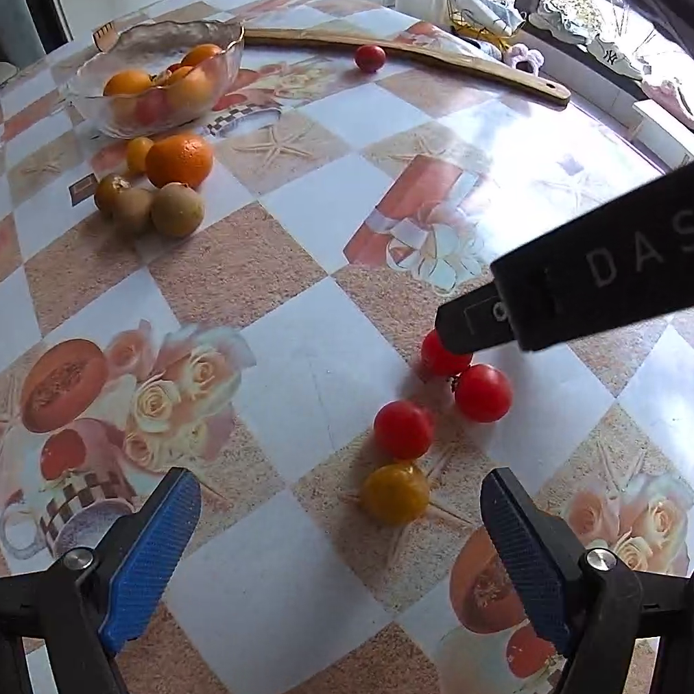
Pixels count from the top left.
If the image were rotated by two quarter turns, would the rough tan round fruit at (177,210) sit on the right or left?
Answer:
Right.
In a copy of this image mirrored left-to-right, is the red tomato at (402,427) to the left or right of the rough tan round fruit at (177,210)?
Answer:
Left.
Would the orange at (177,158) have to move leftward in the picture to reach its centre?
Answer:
No.
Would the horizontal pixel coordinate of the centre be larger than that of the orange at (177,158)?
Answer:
Yes.
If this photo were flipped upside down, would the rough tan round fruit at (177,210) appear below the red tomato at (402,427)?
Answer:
Yes.
